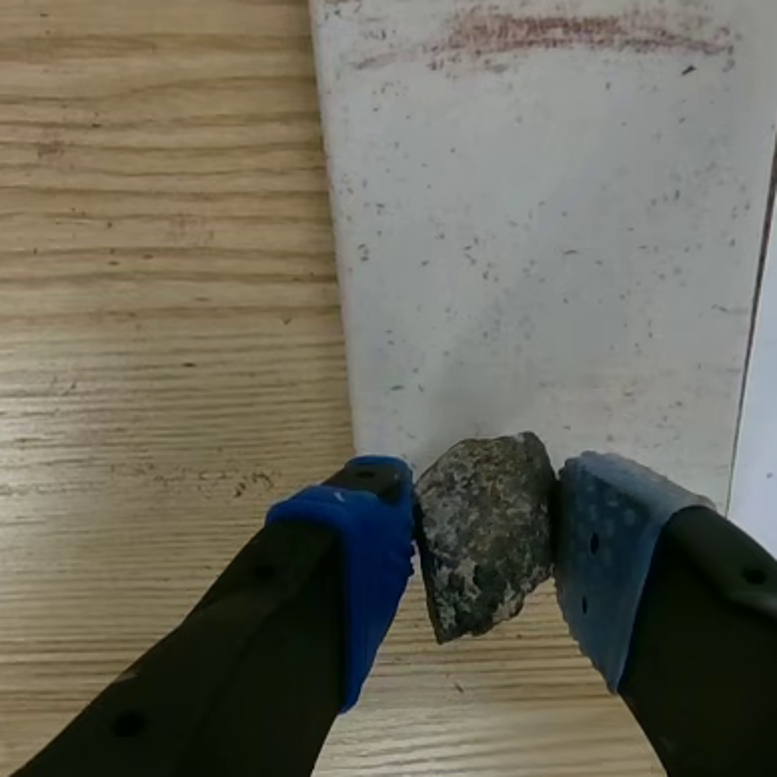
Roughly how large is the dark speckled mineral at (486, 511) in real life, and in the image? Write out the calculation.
Actual size ≈ 3.0 cm
Edge pixels: (474, 439), (504, 618)
Size in pixels = sqrt((504 - 474)^2 + (618 - 439)^2) = 181 px
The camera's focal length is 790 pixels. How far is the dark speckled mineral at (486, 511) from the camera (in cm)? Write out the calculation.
Distance from the camera = focal length * actual size / size in pixels = 790 * 3.0 / 181 = 13.1 cm
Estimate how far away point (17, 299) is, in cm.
12.6
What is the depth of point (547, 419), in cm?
12.3
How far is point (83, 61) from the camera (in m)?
0.110
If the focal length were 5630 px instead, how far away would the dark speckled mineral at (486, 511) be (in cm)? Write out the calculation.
Distance from the camera = focal length * actual size / size in pixels = 5630 * 3.0 / 181 = 93.3 cm
